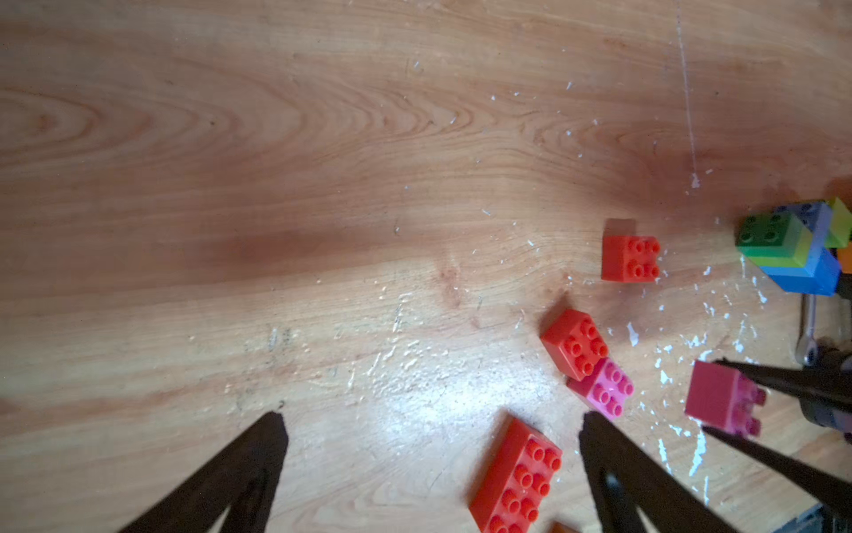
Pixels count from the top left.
Give the lateral move that would center the gripper on the green brick at (770,234). -> 29.5cm right.
Find the distance between the green brick at (770,234) and the camera. -> 25.7cm.
